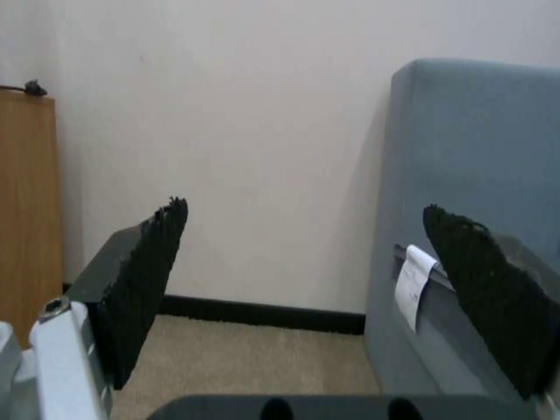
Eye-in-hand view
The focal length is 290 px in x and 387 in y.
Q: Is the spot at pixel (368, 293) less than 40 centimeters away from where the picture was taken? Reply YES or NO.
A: NO
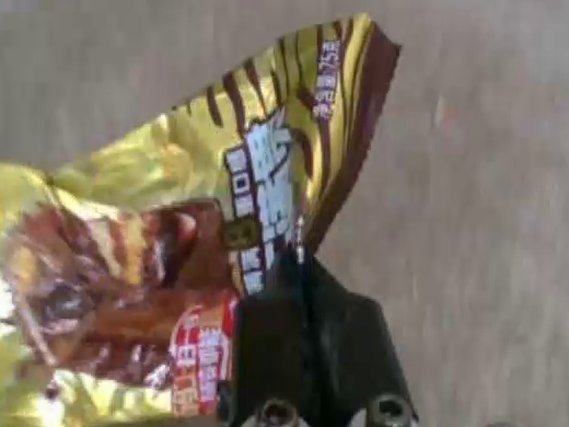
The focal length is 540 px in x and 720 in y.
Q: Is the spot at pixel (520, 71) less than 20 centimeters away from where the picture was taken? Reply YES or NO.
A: NO
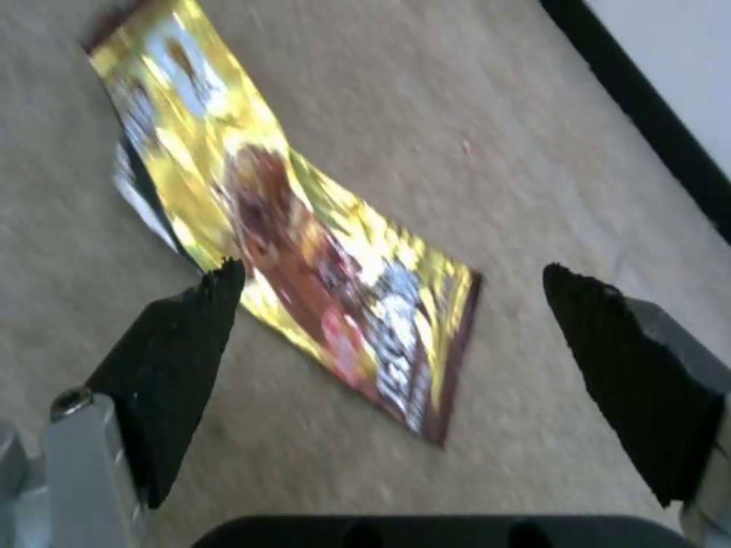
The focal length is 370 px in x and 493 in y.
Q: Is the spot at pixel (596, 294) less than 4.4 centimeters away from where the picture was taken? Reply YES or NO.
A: NO
